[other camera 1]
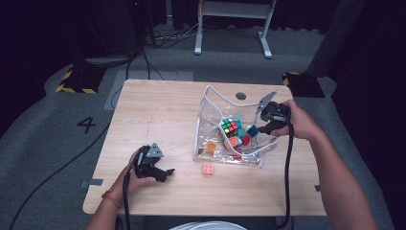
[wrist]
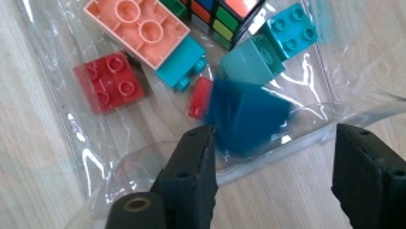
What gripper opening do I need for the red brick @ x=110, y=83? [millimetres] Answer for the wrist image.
33 millimeters
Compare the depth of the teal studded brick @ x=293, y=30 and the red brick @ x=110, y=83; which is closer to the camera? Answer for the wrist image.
the red brick
